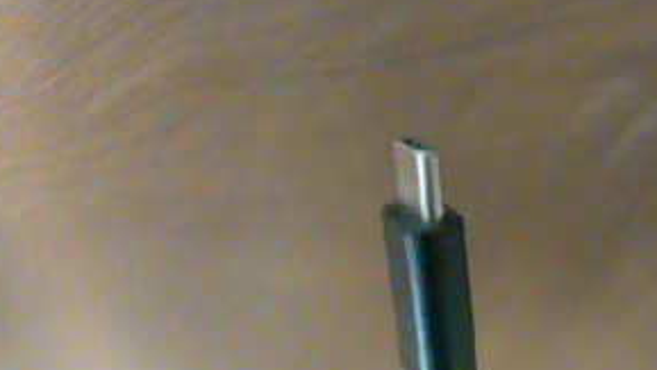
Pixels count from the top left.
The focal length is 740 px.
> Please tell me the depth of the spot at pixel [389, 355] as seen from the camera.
roughly 16.6cm
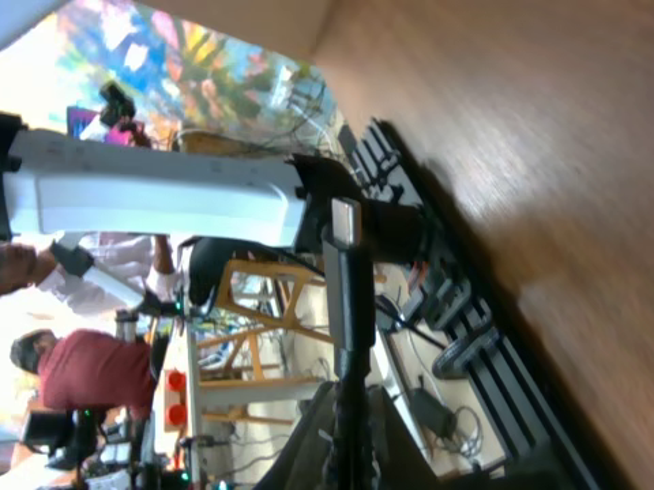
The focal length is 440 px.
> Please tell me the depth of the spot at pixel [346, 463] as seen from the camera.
roughly 7.7cm
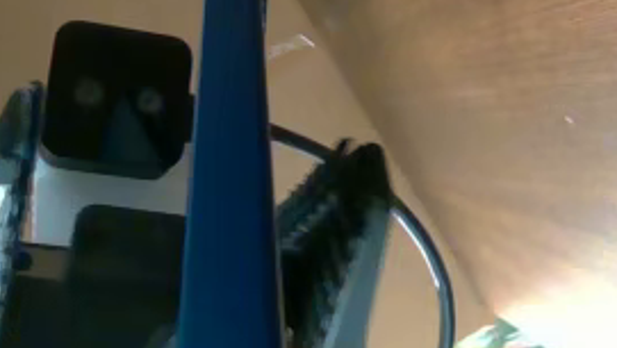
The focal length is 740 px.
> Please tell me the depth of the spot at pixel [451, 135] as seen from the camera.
roughly 63.2cm
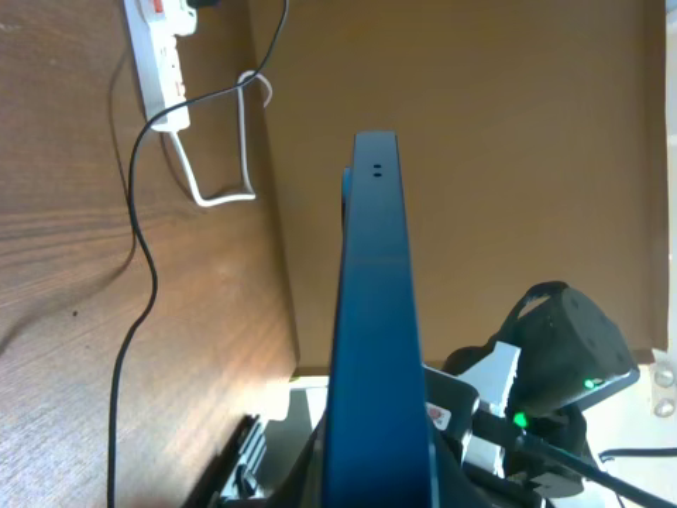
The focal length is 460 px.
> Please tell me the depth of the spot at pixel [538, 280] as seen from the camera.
roughly 90.2cm
